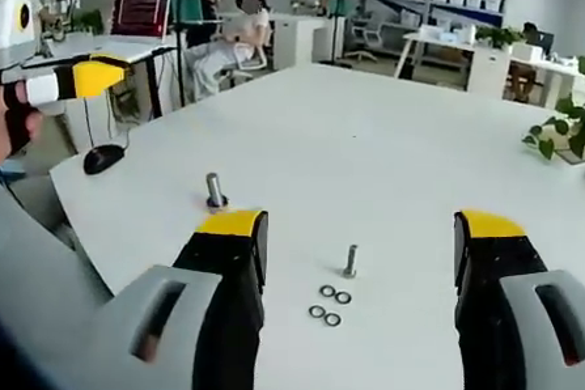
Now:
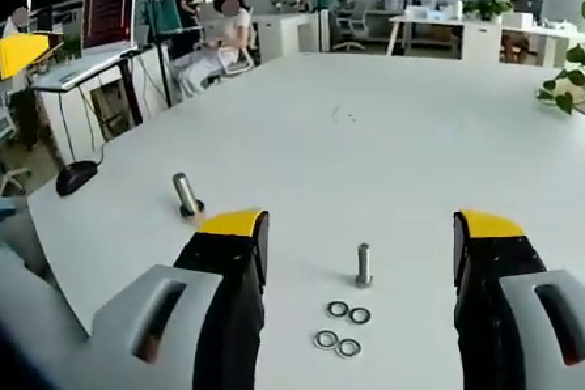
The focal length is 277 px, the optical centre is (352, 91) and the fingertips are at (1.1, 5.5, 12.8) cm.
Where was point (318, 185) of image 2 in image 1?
[321, 192]
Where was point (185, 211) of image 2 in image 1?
[211, 203]
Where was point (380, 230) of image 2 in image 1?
[371, 235]
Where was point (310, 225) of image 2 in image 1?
[312, 224]
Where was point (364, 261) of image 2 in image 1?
[352, 258]
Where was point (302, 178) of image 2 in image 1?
[309, 185]
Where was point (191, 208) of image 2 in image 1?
[217, 202]
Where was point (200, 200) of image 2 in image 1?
[225, 196]
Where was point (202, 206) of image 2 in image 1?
[226, 200]
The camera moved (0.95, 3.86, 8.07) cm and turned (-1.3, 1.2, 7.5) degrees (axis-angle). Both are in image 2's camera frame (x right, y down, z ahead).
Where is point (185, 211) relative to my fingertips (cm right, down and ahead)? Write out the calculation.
Match in image 1: (211, 203)
Lens distortion: too large to triangulate
Estimated depth ≈ 26.0 cm
Right of the camera ≈ -19.8 cm
Down from the camera ≈ 14.2 cm
Offset = (right, down, depth) − fingertips = (-19.8, 14.2, 26.0) − (1.1, 5.5, 12.8) = (-20.9, 8.7, 13.2) cm
Would closing now pinch that exact spot? no
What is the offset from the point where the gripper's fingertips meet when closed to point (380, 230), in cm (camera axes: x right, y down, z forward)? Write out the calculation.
Match in image 1: (371, 235)
Lens distortion: too large to triangulate
Estimated depth ≈ 27.1 cm
Right of the camera ≈ 2.9 cm
Down from the camera ≈ 15.1 cm
Offset = (right, down, depth) − fingertips = (2.9, 15.1, 27.1) − (1.1, 5.5, 12.8) = (1.8, 9.6, 14.3) cm
Would closing now pinch that exact spot? no
